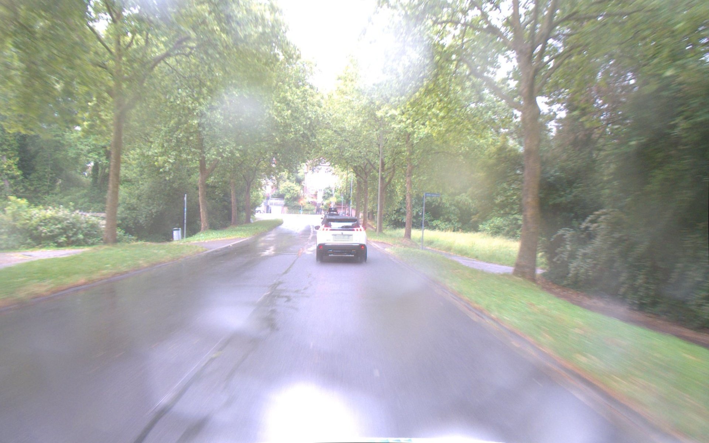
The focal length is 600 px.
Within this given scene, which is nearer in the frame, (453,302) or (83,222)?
(453,302)

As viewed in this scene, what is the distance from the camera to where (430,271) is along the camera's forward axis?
1592 cm

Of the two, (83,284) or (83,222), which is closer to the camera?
(83,284)

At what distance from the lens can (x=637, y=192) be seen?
18916mm

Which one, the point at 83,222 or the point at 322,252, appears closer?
the point at 322,252

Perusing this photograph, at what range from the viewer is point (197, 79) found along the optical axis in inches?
1147

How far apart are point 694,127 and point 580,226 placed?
29.0ft

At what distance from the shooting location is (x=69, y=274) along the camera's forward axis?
499 inches

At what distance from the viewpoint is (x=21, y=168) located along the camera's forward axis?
213 ft

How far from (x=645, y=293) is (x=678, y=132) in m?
6.72

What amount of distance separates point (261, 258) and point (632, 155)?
40.5 ft

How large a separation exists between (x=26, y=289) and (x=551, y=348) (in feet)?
29.3

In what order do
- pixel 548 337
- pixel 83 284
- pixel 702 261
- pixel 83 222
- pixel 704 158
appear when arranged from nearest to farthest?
pixel 548 337 → pixel 83 284 → pixel 704 158 → pixel 702 261 → pixel 83 222

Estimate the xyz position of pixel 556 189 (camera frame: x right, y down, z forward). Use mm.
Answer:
(8698, -1196, 26421)

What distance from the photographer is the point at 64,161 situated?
67928mm

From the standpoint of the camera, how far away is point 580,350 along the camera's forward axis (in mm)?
6499

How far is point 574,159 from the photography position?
2693 centimetres

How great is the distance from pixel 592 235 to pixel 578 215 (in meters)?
1.07

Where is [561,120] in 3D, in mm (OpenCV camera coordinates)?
(9122, -4225, 27108)

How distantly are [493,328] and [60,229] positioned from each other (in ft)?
116

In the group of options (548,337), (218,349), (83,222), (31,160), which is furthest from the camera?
(31,160)

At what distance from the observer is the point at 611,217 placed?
20947 mm

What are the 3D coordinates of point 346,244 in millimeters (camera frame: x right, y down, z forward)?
(-451, 823, 19700)
